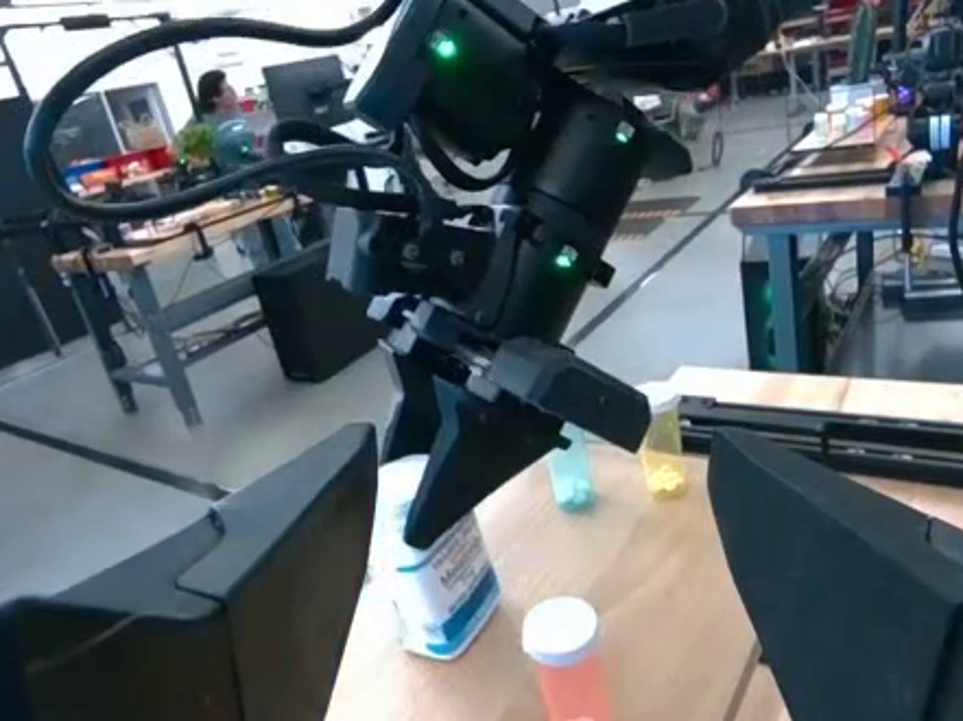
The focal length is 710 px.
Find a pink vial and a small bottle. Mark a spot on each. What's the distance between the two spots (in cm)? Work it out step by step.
Pink vial: pixel (560, 623), depth ≈ 24.6 cm
Small bottle: pixel (667, 438), depth ≈ 39.5 cm
Gap in the image plane ≈ 8.6 cm
Depth gap = 39.5 − 24.6 = 14.9 cm
Distance = √(gap in the image plane² + depth gap²) = √(8.6² + 14.9²) = 17.2 cm
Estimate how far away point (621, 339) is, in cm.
311.6
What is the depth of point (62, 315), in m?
4.477
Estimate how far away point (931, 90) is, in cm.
134.3
